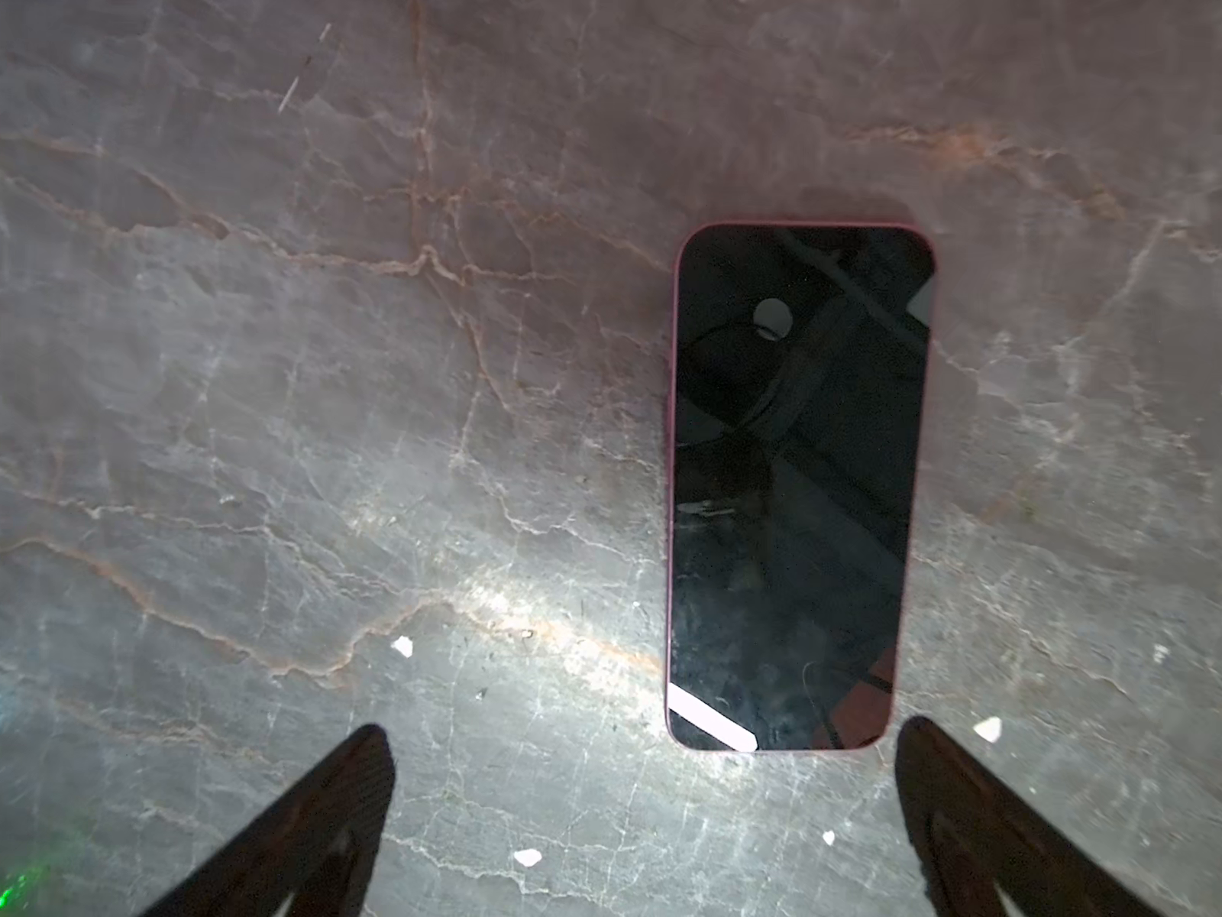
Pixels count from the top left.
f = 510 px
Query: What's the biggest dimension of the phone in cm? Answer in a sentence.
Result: A ruler laid along the phone would read about 14.5 centimeters.
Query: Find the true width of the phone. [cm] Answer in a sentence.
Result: Width-wise, the phone comes in at 7.0 centimeters.
